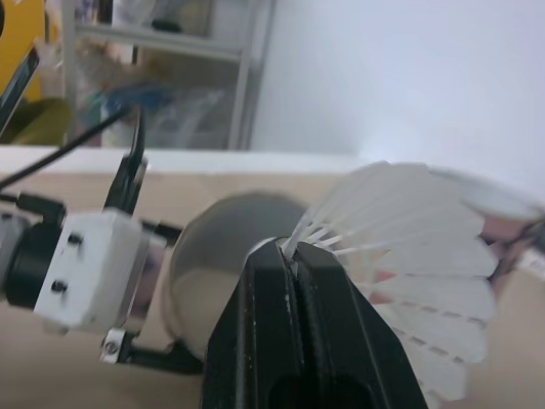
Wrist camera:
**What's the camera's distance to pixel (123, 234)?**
7 in

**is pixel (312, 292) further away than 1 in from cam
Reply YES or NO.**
YES

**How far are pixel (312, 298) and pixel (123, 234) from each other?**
5 in

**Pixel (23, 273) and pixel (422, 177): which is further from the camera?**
Pixel (23, 273)

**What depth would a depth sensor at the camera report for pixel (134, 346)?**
8 in

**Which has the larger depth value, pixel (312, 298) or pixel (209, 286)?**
Pixel (209, 286)

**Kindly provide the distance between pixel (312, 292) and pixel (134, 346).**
6 in

